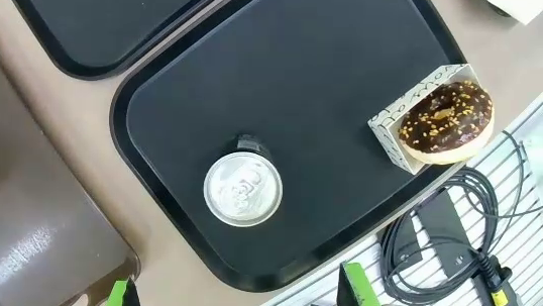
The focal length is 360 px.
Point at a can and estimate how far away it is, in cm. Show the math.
Pixel: (241, 188)
Edge pixels: (208, 206), (278, 172)
Size in pixels = sqrt((278 - 208)^2 + (206 - 172)^2) = 78 px
Actual size ≈ 5.5 cm
Distance = focal length * actual size / size in pixels = 360 * 5.5 / 78 = 25.4 cm
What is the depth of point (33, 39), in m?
0.340
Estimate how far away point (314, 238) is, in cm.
38.3
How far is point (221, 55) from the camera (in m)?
0.338
